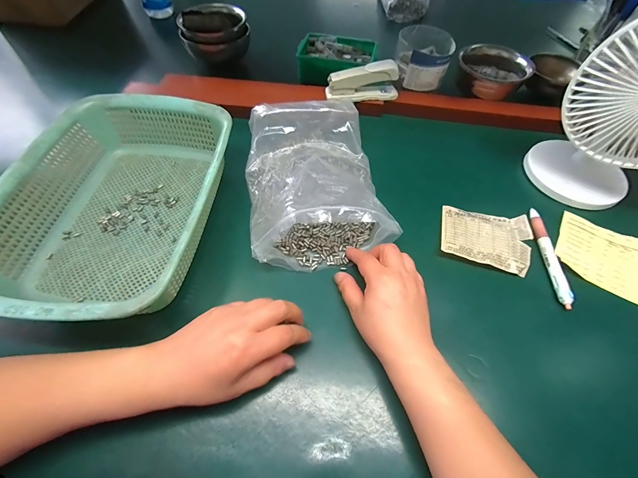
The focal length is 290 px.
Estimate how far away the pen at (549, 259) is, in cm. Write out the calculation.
Edges: (529, 209), (570, 309)
Physical span across the line of sight ≈ 13.7 cm
Span in the image = √((570 − 529)² + (309 − 209)²) = 108 px
Depth = focal length × physical span / span in the image = 290 × 13.7 / 108 = 36.8 cm
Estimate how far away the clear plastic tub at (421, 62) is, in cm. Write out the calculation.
Edges: (425, 25), (425, 91)
Physical span across the line of sight ≈ 12.2 cm
Span in the image = 91 − 25 = 66 px
Depth = focal length × physical span / span in the image = 290 × 12.2 / 66 = 53.6 cm
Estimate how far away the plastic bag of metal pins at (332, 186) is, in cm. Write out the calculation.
Edges: (313, 100), (312, 271)
Physical span across the line of sight ≈ 22.7 cm
Span in the image = √((313 − 312)² + (271 − 100)²) = 171 px
Depth = focal length × physical span / span in the image = 290 × 22.7 / 171 = 38.5 cm
